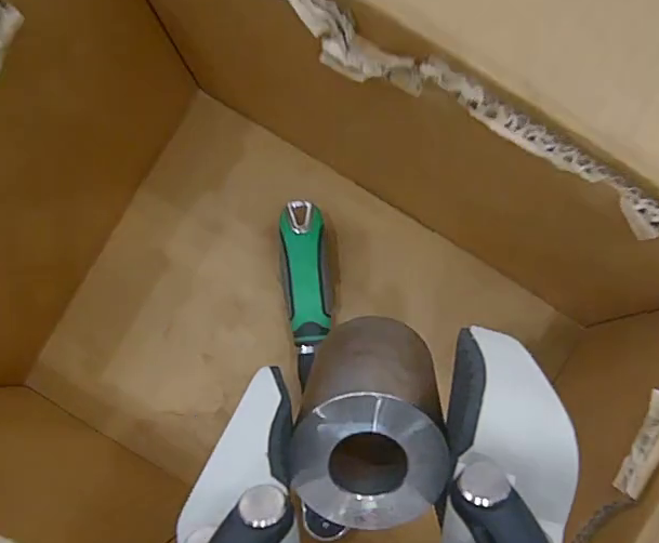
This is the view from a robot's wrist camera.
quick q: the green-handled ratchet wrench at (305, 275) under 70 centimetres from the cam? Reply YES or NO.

YES

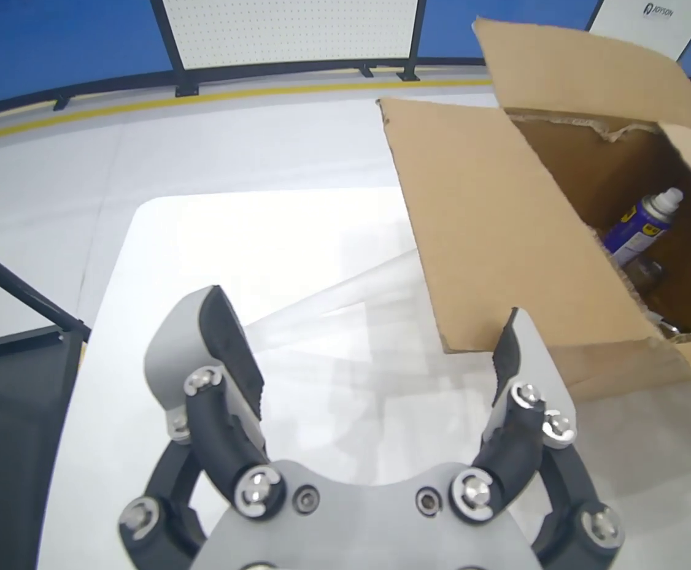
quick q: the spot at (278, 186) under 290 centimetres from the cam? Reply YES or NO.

YES

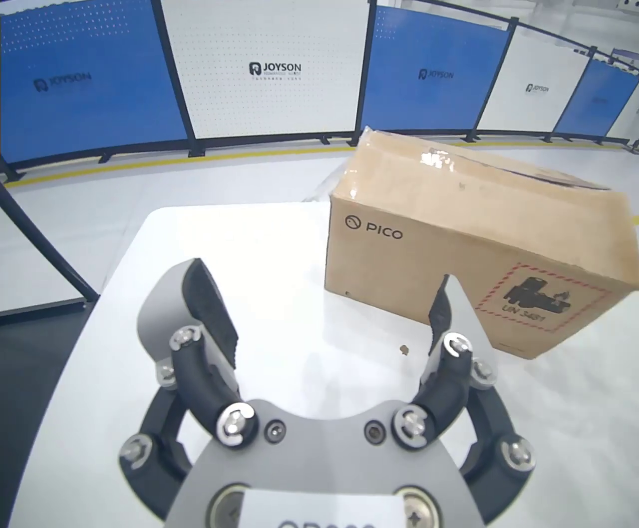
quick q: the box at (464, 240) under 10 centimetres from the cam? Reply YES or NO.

NO

